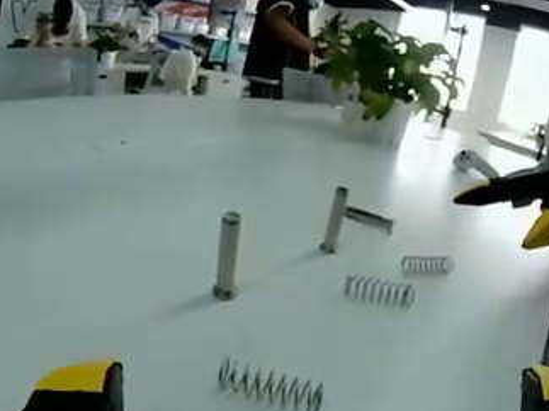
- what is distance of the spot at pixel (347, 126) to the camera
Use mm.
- Close to 956 millimeters.
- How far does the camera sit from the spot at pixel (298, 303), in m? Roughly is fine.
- The spot at pixel (298, 303) sits about 0.24 meters away.
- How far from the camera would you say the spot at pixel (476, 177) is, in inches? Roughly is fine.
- Roughly 30 inches from the viewpoint.
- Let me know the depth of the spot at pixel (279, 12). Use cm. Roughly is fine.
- The camera is 142 centimeters from the spot at pixel (279, 12).
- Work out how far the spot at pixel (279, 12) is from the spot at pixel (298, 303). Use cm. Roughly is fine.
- It comes to 149 centimeters.
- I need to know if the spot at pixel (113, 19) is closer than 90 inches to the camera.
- no
